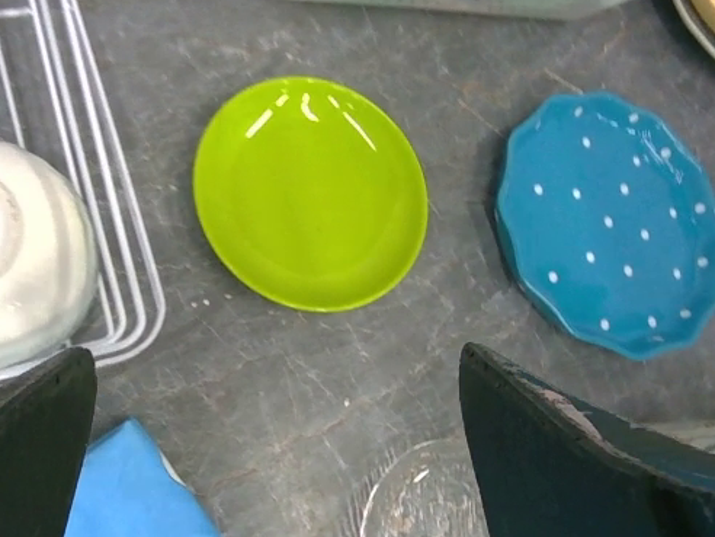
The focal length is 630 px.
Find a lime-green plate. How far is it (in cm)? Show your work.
Pixel: (310, 187)
Edge pixels: (195, 194), (426, 194)
Apparent size = 426 - 195 = 231 px
True size: about 14.9 cm
Depth = focal length * true size / apparent size = 630 * 14.9 / 231 = 40.6 cm
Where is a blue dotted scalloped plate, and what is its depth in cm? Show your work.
Pixel: (609, 221)
Edge pixels: (518, 127), (704, 325)
Apparent size = sqrt((704 - 518)^2 + (325 - 127)^2) = 272 px
True size: about 19.5 cm
Depth = focal length * true size / apparent size = 630 * 19.5 / 272 = 45.2 cm
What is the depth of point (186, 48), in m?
0.401
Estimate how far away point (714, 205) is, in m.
0.471
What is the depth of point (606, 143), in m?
0.472
